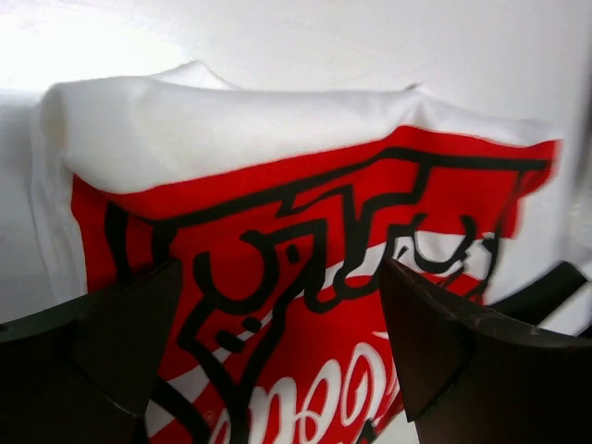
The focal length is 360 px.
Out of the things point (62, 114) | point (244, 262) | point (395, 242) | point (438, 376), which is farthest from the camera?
point (395, 242)

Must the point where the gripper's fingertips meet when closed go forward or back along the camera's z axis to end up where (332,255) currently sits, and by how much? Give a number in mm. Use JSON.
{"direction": "forward", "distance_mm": 34}

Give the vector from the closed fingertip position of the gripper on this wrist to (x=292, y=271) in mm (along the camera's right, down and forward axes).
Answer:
(7, 5, 22)

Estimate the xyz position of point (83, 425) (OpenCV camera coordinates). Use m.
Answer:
(-0.049, 0.048, 0.086)

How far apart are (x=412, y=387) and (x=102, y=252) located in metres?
0.110

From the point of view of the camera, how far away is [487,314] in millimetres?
88

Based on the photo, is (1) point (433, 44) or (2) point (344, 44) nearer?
(2) point (344, 44)

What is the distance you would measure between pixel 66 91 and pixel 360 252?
5.76 inches

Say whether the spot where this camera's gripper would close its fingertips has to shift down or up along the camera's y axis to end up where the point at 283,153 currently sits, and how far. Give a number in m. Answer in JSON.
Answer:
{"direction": "up", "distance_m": 0.047}

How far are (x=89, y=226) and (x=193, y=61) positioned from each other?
75 mm

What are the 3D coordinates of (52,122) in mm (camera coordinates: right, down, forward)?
(-74, -32, 112)

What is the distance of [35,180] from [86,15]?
0.058 m

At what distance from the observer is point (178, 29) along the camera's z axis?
13.9cm

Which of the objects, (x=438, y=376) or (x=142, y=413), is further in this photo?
(x=142, y=413)

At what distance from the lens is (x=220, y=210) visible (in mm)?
141

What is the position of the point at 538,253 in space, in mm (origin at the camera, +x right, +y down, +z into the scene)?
(282, 32, 405)

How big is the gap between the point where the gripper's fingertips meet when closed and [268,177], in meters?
0.037

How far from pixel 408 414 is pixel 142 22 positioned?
0.163 metres

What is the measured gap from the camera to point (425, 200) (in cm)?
21.7

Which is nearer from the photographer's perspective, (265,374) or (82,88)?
(82,88)

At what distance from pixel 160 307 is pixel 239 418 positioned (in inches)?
2.71

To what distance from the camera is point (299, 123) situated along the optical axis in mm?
154

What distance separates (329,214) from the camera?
0.584 ft

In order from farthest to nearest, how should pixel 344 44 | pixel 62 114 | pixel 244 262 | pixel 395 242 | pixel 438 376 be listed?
pixel 395 242
pixel 344 44
pixel 244 262
pixel 62 114
pixel 438 376

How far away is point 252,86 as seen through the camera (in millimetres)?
162

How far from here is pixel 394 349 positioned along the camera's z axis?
128 millimetres

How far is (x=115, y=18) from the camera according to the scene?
12.6 cm
